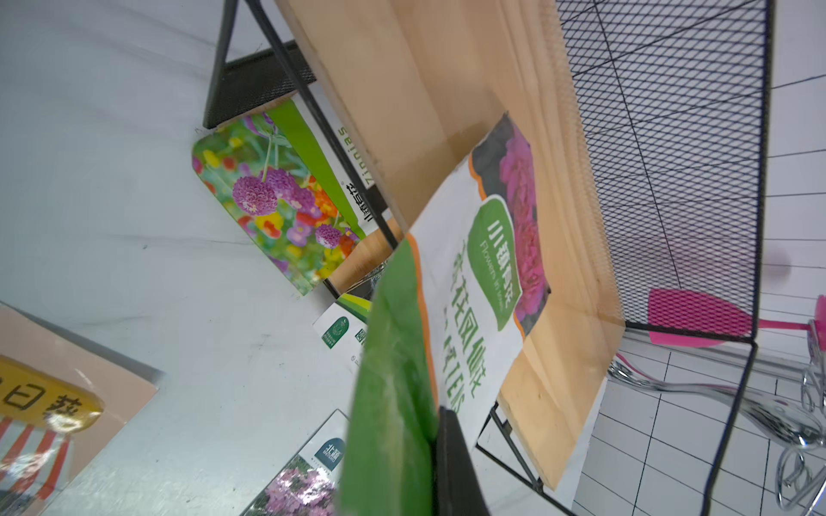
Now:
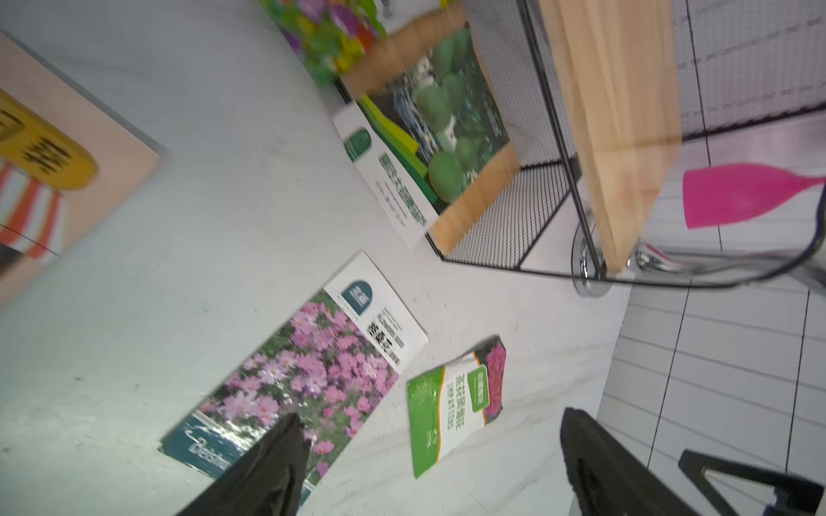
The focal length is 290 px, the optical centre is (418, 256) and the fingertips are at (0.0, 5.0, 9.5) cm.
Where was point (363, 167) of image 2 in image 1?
[340, 348]
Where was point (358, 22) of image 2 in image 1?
[340, 234]
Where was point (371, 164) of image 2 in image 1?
[348, 343]
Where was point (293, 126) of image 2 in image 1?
[279, 328]
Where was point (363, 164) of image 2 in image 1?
[340, 345]
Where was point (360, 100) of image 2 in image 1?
[340, 296]
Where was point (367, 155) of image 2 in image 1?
[344, 336]
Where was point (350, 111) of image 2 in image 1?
[331, 307]
